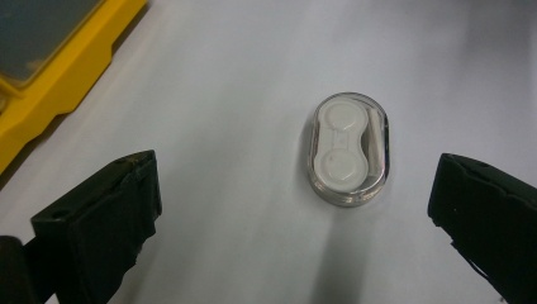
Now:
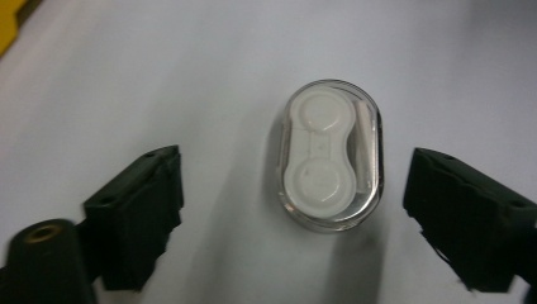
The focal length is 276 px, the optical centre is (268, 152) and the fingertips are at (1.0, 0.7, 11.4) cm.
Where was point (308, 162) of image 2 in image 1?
[331, 151]
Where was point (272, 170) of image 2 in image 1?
[305, 158]
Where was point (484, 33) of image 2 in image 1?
[476, 57]
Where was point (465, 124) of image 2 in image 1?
[461, 127]
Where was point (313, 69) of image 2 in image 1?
[335, 84]
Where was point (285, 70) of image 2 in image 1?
[313, 86]
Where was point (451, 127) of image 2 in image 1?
[449, 129]
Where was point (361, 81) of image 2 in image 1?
[373, 94]
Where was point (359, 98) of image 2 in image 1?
[371, 106]
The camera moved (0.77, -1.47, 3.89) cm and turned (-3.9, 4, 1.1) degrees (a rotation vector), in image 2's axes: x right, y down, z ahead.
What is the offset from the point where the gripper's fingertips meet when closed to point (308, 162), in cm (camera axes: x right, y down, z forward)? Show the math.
Match in image 1: (331, 151)
Lens distortion: small
Corrected for the turn = (331, 151) rotated by (3.9, -4, -1.1) degrees = (311, 131)
Parallax in y = 131 - 162 = -31 px
Pixels from centre = 131 - 152 = -21 px
Depth = (focal length * move down - pixels from centre * move ahead) / parallax = (276 * (-1.47) - (-21) * 3.89) / (-31) = (-405.72 - (-81.69)) / (-31) = -324.03 / (-31) = 10.5 cm
Right of the camera = (x - centre x) * depth / focal length = (308 - 268) * 10.5 / 276 = 1.5 cm
Down from the camera = (y - centre y) * depth / focal length = (162 - 152) * 10.5 / 276 = 0.4 cm
Offset = (right, down, depth) - fingertips = (1.5, 0.4, 10.5) - (1.0, 0.7, 11.4) = (0.5, -0.3, -0.9) cm
Is that point where the fingertips would close? yes
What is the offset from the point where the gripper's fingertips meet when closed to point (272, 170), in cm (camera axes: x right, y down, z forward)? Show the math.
Match in image 1: (305, 158)
Lens distortion: small
Corrected for the turn = (305, 158) rotated by (3.9, -4, -1.1) degrees = (285, 139)
Parallax in y = 139 - 170 = -31 px
Pixels from centre = 139 - 152 = -13 px
Depth = (focal length * move down - pixels from centre * move ahead) / parallax = (276 * (-1.47) - (-13) * 3.89) / (-31) = (-405.72 - (-50.57)) / (-31) = -355.15 / (-31) = 11.5 cm
Right of the camera = (x - centre x) * depth / focal length = (272 - 268) * 11.5 / 276 = 0.2 cm
Down from the camera = (y - centre y) * depth / focal length = (170 - 152) * 11.5 / 276 = 0.8 cm
Offset = (right, down, depth) - fingertips = (0.2, 0.8, 11.5) - (1.0, 0.7, 11.4) = (-0.8, 0.1, 0.1) cm
Is that point where the fingertips would close? yes
